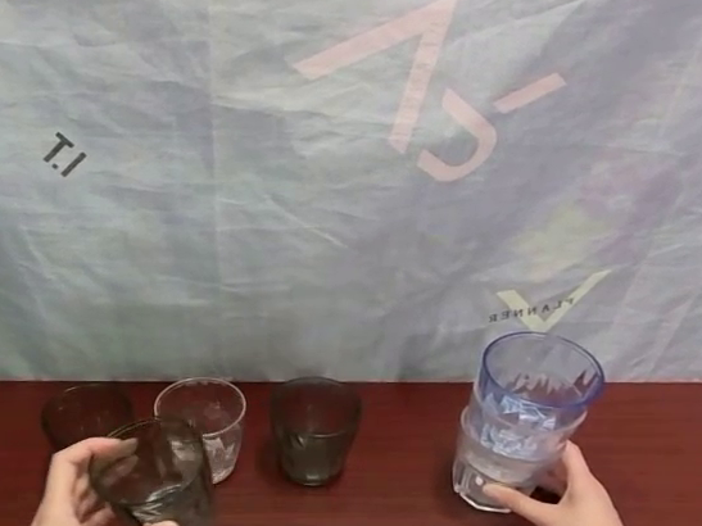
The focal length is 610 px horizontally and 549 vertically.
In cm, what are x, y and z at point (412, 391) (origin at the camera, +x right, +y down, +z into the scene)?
(6.9, 16.1, 69.9)

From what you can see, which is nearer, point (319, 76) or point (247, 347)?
point (319, 76)

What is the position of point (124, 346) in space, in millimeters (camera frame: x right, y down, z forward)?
(-241, 98, 618)

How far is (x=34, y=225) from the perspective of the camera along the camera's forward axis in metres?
0.504

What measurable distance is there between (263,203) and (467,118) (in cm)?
17.0

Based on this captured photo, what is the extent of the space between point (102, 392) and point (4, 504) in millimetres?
175

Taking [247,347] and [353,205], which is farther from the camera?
[247,347]

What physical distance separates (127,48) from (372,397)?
0.459 meters

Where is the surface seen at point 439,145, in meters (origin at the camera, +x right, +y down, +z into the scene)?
(0.065, -0.099, 0.515)

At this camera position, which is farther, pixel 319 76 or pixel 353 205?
pixel 353 205

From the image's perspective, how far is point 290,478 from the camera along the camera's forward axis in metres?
0.551

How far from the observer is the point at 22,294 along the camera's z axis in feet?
1.839

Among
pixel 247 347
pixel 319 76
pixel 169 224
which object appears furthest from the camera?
pixel 247 347

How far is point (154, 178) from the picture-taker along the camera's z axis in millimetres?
500

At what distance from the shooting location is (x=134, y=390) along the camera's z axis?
54.6cm

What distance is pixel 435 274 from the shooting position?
2.027ft

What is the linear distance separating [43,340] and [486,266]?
46.6 centimetres

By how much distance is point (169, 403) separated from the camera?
1.818 feet

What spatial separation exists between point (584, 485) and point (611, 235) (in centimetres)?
25.4

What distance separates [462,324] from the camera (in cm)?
67.3

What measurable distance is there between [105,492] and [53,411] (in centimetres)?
16.0

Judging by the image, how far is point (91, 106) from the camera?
1.523 ft

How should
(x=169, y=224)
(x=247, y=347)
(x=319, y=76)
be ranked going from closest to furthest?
(x=319, y=76) → (x=169, y=224) → (x=247, y=347)
